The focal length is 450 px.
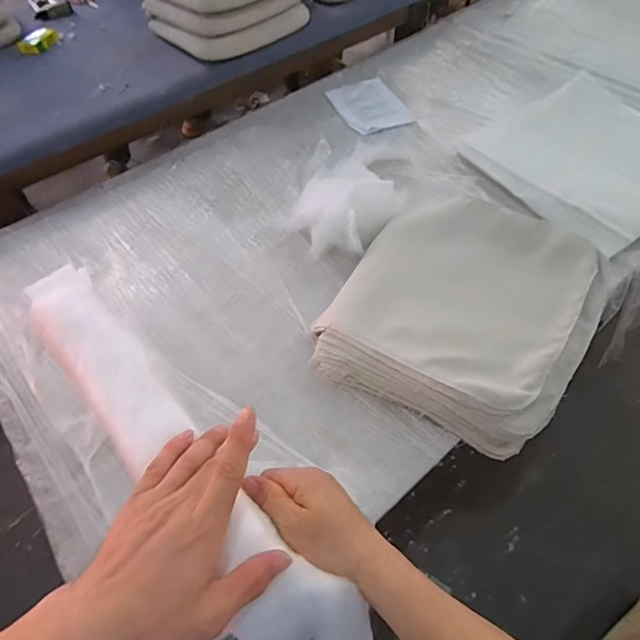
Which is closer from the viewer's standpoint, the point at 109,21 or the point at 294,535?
the point at 294,535

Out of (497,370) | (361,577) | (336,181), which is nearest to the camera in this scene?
(361,577)

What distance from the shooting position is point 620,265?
1.062m

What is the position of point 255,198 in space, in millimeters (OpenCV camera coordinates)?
(-183, -343, 1264)

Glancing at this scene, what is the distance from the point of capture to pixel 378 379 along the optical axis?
2.852 ft

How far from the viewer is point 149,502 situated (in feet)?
1.107

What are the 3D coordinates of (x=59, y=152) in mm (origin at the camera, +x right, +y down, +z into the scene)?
(-764, -490, 1315)

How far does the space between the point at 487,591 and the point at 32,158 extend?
176.7 centimetres

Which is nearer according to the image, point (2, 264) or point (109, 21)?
point (2, 264)

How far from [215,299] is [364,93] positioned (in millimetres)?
944

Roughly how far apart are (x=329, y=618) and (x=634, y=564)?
51.10 inches

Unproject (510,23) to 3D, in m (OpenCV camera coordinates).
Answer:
(0.745, -1.156, 1.750)

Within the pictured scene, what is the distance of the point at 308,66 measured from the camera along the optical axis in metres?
2.481

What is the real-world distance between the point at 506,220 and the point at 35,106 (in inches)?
53.43

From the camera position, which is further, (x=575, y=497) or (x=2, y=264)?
(x=575, y=497)

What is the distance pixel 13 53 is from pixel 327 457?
1.686 m

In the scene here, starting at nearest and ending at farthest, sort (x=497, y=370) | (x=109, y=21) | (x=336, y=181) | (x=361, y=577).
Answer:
(x=361, y=577)
(x=497, y=370)
(x=336, y=181)
(x=109, y=21)

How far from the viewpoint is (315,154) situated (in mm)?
1337

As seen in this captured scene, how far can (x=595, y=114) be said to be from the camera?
1312mm

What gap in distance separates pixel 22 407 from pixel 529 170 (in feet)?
4.406

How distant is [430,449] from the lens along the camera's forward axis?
0.830 m

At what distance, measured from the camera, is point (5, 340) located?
1000 mm

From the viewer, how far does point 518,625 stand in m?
1.173
